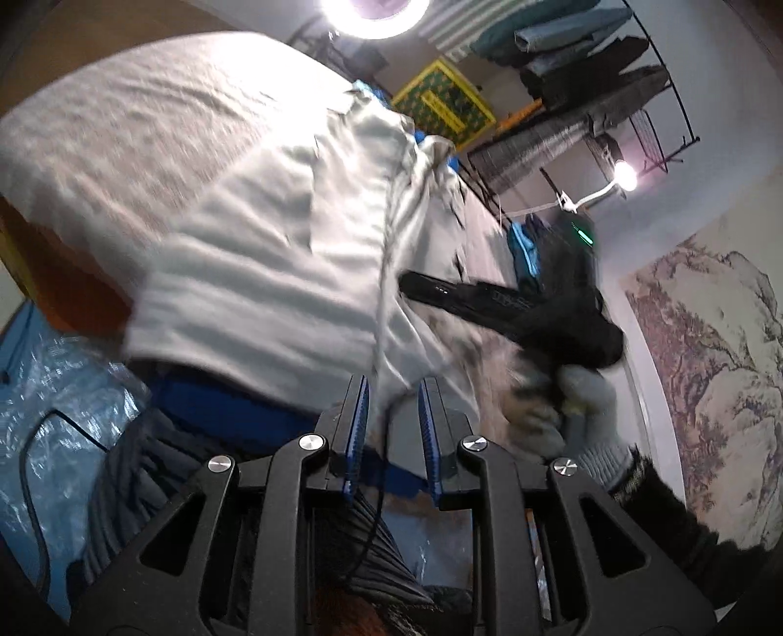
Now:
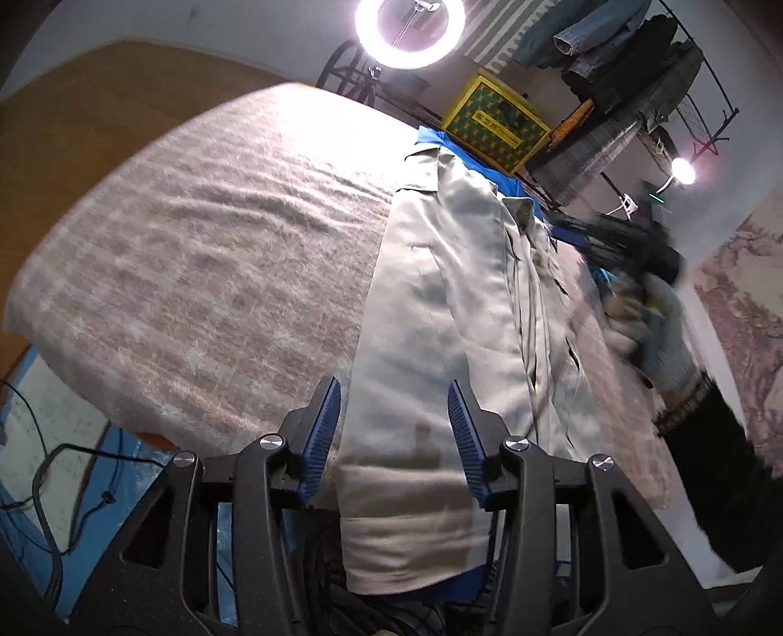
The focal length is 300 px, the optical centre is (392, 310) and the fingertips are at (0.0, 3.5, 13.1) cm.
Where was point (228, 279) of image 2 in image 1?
[146, 126]
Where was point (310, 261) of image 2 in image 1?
[212, 128]
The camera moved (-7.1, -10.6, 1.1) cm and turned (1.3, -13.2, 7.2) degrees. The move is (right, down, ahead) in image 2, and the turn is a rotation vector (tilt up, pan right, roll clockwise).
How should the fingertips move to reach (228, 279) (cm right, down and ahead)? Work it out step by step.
Same point in image 1: (146, 126)
Lens distortion: too large to triangulate
Estimated depth ≈ 19.1 cm
Right of the camera ≈ -11.8 cm
Down from the camera ≈ -2.2 cm
Offset = (right, down, depth) − fingertips = (-11.8, -2.2, 19.1) − (0.0, 3.5, 13.1) = (-11.8, -5.7, 6.0) cm
If I closed now, would that point be between the fingertips? no
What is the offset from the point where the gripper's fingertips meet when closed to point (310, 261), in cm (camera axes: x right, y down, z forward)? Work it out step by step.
Same point in image 1: (212, 128)
Lens distortion: too large to triangulate
Estimated depth ≈ 23.3 cm
Right of the camera ≈ -6.7 cm
Down from the camera ≈ -4.0 cm
Offset = (right, down, depth) − fingertips = (-6.7, -4.0, 23.3) − (0.0, 3.5, 13.1) = (-6.7, -7.5, 10.2) cm
If I closed now, would that point be between the fingertips? no
